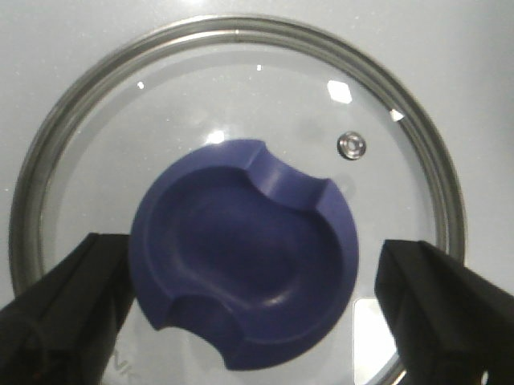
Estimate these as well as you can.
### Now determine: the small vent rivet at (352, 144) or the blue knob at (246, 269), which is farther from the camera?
the small vent rivet

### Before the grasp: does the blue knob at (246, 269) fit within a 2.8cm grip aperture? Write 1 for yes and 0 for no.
0

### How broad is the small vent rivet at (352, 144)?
1.1cm

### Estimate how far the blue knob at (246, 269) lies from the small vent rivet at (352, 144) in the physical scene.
7.5cm

